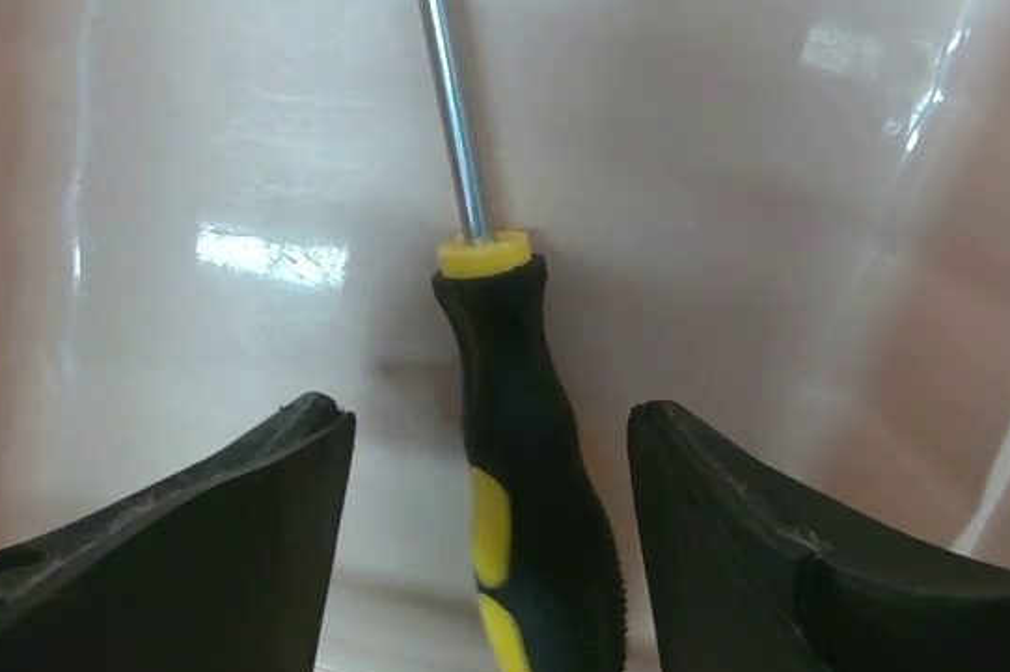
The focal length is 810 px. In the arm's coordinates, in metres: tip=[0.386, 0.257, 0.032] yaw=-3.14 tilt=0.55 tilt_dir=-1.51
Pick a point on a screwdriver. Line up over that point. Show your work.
Screwdriver: at (545, 553)
Going straight down, the gripper lands at: (486, 407)
Gap right in the image ≈ 0.011 m
Gap up in the image ≈ -0.027 m
Image right, in the arm's axes = (cos(yaw), sin(yaw)) = (cos(-3.14), sin(-3.14)) = (-1.000, -0.002)
Image up, in the arm's axes = (-sin(yaw), cos(yaw)) = (0.002, -1.000)
Move = gap right × image right + gap up × image up = 0.011 × (-1.000, -0.002) + (-0.027) × (0.002, -1.000) = (-0.011, 0.027) m
Goal = tip + move = (0.386, 0.257) + (-0.011, 0.027) = (0.375, 0.284) m
Length of the move = √((-0.011)² + 0.027²) = 0.029 m
Lined up to begin with (within 0.02 m)? 0.029 ≥ 0.02, so no
